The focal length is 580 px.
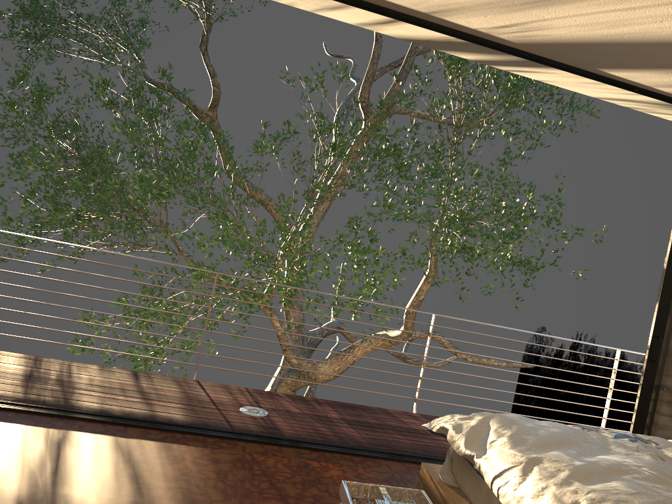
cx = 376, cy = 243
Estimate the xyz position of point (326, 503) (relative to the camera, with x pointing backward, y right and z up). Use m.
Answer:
(-2.62, -0.23, -1.17)

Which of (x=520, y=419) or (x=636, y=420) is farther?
(x=636, y=420)

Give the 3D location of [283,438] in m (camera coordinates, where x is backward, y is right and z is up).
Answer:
(-3.27, -0.52, -1.10)

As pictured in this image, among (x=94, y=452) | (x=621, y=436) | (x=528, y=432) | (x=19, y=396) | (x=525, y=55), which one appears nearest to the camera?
(x=528, y=432)

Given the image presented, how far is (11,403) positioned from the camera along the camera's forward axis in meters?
2.96

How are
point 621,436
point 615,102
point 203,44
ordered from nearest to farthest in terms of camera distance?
point 621,436, point 615,102, point 203,44

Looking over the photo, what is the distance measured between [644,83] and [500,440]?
2.38 meters

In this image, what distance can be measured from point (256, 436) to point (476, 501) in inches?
57.3

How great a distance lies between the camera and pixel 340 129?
13828 millimetres

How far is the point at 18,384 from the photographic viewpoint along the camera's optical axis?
3.25 metres

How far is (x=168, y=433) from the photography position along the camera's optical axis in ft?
9.93

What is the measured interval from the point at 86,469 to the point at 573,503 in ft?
6.44

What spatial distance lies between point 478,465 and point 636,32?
1.96 m

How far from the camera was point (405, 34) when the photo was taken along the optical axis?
3.82m

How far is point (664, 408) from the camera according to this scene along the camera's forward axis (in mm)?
3713

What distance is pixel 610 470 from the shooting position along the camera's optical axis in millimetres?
1972

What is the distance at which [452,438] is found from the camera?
239cm

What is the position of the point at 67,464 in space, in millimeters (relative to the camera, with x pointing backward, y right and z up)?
(-2459, -1312, -939)

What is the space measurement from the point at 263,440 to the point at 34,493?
1.21 metres

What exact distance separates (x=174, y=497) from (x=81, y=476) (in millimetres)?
395

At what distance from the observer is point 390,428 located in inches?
153

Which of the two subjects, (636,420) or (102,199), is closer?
(636,420)

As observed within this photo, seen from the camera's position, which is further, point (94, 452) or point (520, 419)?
point (94, 452)
